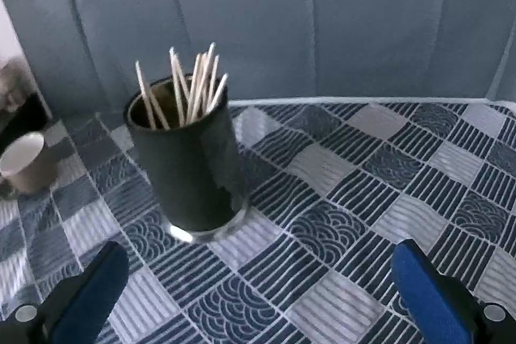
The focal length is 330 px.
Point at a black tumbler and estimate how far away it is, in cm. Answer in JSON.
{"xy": [192, 164], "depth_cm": 31.1}
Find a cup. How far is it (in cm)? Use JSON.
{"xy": [36, 166], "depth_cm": 44.2}
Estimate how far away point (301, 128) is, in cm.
52.2
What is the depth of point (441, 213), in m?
0.37
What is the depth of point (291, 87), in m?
0.56
